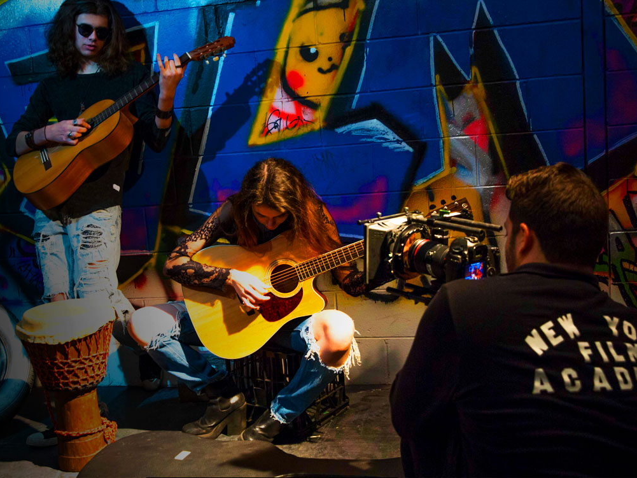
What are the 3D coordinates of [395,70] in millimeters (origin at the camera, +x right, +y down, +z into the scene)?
(417, -919, 3434)

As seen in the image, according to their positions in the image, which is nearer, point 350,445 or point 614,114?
point 350,445

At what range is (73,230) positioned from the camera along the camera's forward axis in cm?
346

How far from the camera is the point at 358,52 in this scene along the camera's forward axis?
3.42m

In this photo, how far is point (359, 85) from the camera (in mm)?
3445

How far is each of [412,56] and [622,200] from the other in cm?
137

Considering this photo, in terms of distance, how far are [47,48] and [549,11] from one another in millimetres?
2799

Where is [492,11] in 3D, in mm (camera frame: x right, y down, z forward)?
(912, -1199, 3343)

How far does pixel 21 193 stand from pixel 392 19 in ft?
7.65

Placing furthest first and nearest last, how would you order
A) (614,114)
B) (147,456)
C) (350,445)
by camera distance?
(614,114), (350,445), (147,456)

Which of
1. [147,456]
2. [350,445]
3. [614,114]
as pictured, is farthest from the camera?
[614,114]

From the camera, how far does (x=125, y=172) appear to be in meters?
3.60

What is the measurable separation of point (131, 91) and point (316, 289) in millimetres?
1440

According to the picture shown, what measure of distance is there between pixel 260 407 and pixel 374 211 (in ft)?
4.13

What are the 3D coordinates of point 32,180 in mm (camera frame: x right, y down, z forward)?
(-1573, -322, 3300)

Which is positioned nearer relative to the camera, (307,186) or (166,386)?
(307,186)

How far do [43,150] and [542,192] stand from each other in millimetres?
2728

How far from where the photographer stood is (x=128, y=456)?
217 centimetres

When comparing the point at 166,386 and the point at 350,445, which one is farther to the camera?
the point at 166,386

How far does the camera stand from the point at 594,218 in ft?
5.00

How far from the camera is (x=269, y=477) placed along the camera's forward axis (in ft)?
6.84

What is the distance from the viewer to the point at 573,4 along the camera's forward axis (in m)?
3.31

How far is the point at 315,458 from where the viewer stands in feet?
8.87
